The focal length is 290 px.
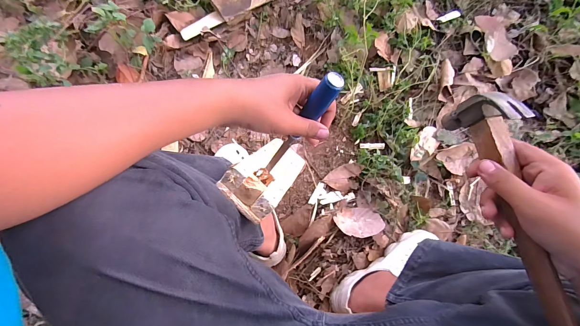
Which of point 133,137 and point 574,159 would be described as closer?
point 133,137

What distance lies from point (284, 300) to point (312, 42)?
0.61 meters

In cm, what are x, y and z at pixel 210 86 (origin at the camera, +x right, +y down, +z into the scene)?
(-7.3, -7.0, 26.6)

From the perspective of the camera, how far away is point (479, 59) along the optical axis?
73.2 cm

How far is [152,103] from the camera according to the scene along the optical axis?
23.2 centimetres

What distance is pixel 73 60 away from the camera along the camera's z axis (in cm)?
64.4

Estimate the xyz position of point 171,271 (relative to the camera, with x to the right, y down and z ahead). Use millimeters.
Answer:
(-108, 99, 265)

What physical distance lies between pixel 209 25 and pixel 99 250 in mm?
637

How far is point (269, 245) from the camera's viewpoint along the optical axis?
591 millimetres

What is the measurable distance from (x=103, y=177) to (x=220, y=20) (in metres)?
0.62

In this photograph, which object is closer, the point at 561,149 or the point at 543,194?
the point at 543,194

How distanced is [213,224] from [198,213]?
0.080ft

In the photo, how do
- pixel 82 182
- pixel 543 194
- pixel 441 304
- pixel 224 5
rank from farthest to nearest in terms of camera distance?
pixel 224 5 → pixel 441 304 → pixel 543 194 → pixel 82 182

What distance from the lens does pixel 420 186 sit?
72.2 centimetres

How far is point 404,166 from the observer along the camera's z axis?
705 mm

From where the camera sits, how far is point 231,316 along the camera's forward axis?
0.31m

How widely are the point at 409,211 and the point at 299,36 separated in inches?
20.11

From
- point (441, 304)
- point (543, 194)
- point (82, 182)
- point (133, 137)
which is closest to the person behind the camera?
point (82, 182)

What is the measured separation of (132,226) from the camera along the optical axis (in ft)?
0.80

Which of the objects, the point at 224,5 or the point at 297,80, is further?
the point at 224,5

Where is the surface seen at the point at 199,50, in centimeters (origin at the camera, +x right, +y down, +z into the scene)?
(-22.5, -28.1, 72.5)

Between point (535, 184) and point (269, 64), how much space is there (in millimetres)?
605

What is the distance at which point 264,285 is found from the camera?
36.0 cm
